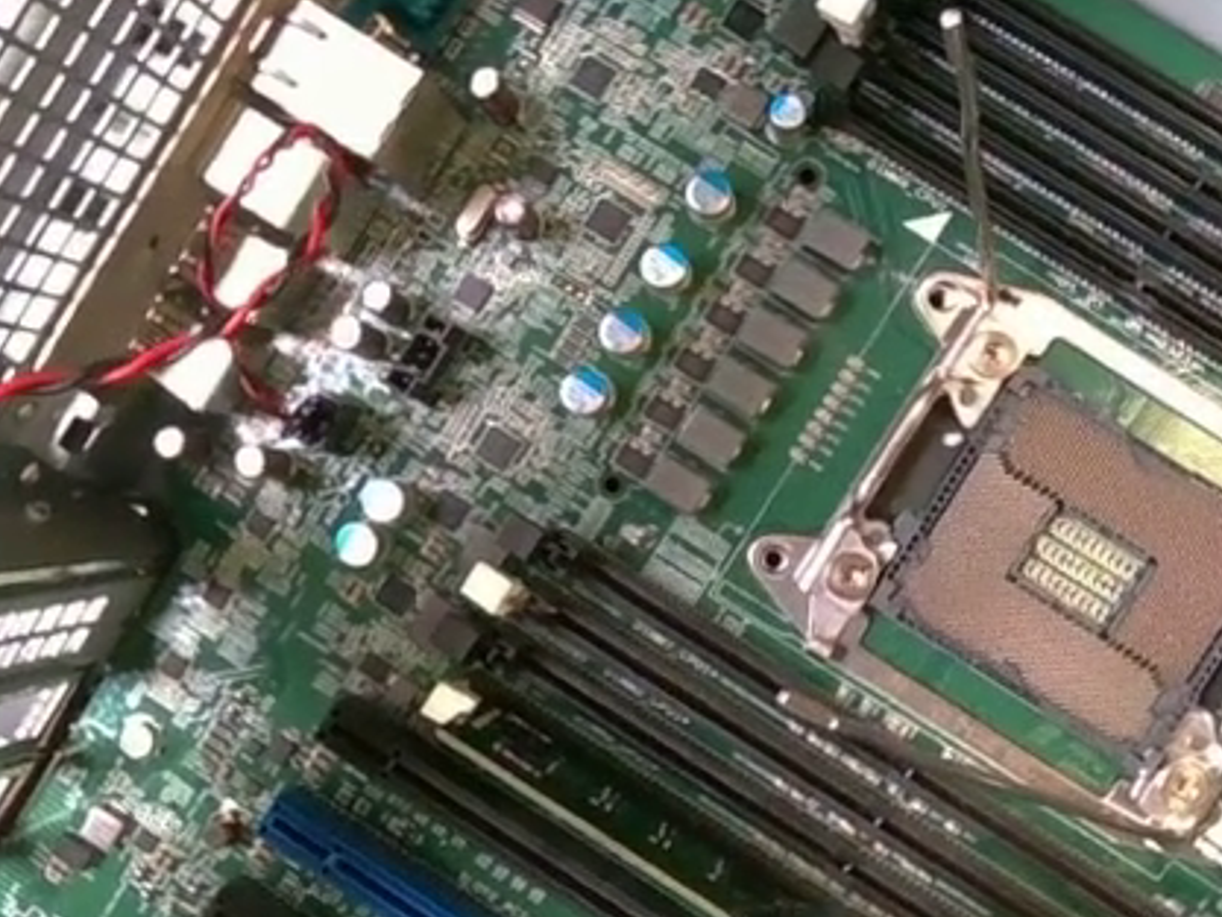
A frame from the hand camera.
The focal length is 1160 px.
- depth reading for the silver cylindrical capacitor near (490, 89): 20.1 cm.
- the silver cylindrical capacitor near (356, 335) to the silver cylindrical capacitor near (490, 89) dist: 4.9 cm.
